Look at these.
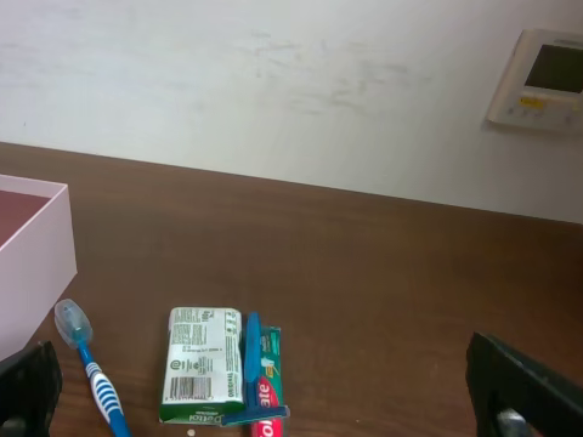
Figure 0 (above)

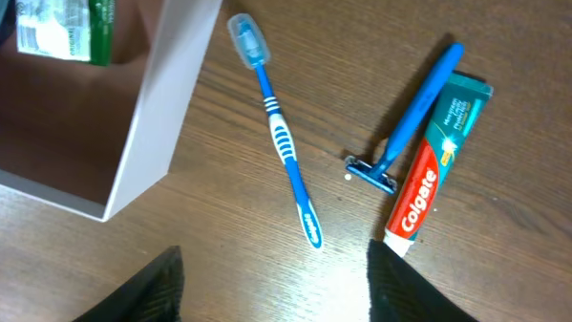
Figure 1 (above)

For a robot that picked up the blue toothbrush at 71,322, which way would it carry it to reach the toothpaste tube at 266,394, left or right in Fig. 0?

Right.

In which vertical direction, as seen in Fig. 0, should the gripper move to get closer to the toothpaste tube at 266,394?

Down.

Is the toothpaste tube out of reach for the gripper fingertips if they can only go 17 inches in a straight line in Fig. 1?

No.

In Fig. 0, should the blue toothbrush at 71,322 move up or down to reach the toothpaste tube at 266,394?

Down.

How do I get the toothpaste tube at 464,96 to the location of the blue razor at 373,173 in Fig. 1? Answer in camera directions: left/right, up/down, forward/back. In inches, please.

Left by 2.4 inches, down by 2.1 inches and forward by 0.4 inches.

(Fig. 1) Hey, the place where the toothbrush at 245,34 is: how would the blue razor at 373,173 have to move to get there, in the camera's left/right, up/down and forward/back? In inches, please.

Left by 3.7 inches, up by 3.7 inches and back by 0.9 inches.

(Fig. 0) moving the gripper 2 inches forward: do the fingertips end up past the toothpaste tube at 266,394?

No.

